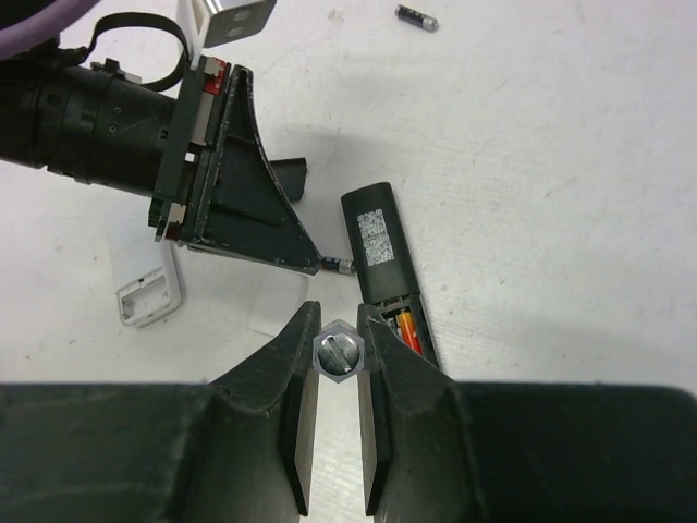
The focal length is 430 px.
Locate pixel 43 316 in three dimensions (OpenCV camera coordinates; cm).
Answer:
(-28.7, 5.3, 40.1)

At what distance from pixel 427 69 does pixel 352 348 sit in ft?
1.030

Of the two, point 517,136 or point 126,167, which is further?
point 517,136

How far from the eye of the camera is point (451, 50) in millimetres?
355

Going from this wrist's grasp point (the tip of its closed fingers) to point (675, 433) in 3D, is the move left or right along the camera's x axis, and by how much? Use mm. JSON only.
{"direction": "right", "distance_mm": 28}

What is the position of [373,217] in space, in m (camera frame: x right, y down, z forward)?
(0.019, -0.031, 0.310)

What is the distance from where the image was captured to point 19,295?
0.420 m

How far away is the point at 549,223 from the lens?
28.5 centimetres

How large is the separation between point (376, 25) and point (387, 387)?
1.292ft

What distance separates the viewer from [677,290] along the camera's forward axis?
25.0 centimetres

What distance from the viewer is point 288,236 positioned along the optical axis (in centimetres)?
25.7

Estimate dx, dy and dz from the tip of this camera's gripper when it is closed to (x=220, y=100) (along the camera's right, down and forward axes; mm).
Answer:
(-63, -102, 73)

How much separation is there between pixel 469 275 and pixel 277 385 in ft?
0.766

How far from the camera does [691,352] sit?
238mm

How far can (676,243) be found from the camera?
25.8cm

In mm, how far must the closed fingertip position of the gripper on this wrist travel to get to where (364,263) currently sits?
154

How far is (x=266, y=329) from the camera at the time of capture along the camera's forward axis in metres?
0.323

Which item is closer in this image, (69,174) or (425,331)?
(69,174)

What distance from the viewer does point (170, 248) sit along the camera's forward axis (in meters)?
0.372

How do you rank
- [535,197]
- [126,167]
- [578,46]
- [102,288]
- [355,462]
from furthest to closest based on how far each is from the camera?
1. [102,288]
2. [578,46]
3. [535,197]
4. [355,462]
5. [126,167]

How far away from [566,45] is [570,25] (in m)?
0.019

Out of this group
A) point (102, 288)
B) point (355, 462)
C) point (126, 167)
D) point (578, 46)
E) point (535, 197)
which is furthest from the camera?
point (102, 288)

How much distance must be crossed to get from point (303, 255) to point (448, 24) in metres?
0.252

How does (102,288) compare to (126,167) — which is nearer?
(126,167)

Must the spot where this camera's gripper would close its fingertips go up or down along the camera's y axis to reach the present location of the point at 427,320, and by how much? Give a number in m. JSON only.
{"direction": "down", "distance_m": 0.022}

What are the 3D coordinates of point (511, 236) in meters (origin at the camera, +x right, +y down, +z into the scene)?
(0.112, -0.016, 0.290)

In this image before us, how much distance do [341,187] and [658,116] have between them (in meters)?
0.226
